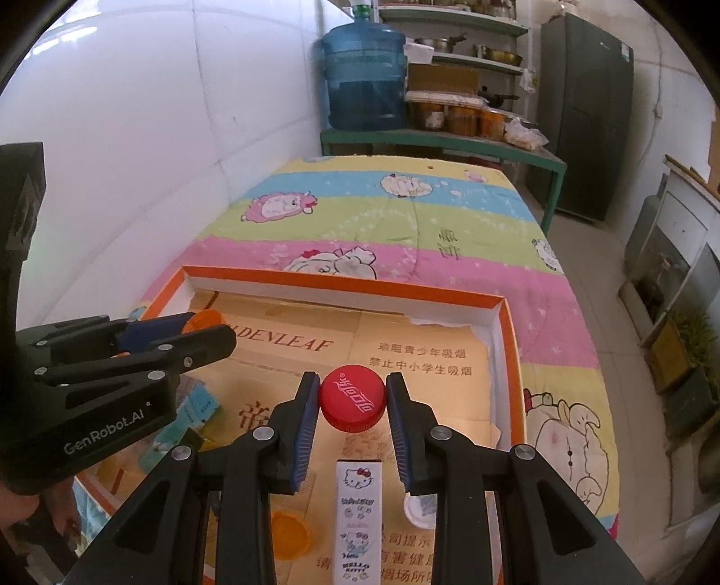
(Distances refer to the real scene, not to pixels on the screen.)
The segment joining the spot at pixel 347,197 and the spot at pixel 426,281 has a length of 212 mm.
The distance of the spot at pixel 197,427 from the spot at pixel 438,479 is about 156 mm.
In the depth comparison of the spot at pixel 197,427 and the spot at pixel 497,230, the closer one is the spot at pixel 197,427.
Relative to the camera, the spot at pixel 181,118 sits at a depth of 267 mm.
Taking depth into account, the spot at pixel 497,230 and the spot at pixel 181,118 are 469 mm apart.
